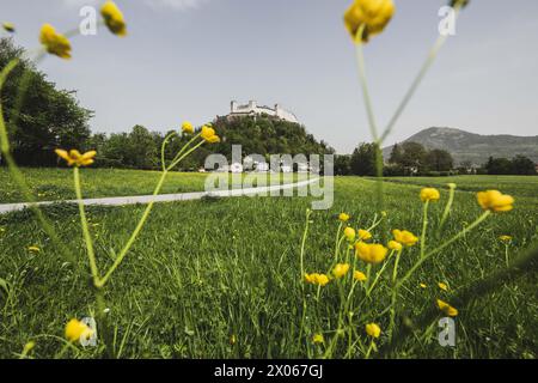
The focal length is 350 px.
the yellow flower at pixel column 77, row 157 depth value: 23 centimeters
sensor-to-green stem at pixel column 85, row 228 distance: 23 centimeters
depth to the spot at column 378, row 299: 25 centimeters
